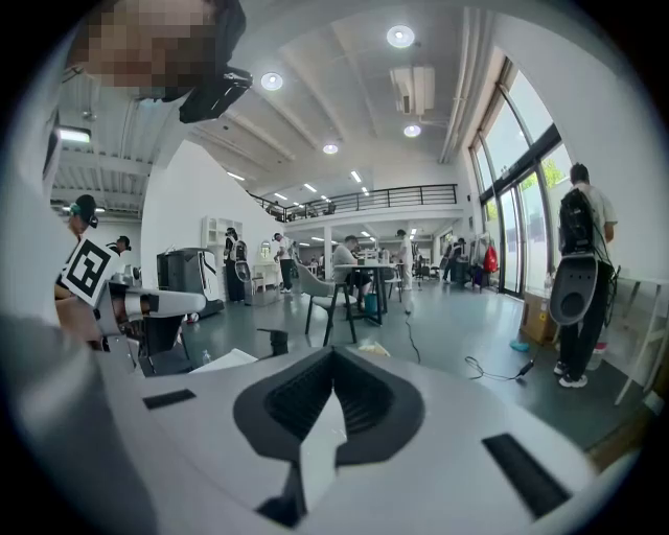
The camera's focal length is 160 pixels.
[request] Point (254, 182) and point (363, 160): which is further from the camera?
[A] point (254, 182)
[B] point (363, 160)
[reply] A
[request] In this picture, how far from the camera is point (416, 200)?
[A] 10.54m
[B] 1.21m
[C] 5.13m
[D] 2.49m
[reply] C
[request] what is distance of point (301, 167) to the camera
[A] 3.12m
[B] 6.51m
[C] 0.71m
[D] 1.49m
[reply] B
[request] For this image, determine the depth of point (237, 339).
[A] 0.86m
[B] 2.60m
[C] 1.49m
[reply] C
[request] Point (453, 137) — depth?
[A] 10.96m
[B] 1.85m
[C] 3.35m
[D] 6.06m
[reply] C
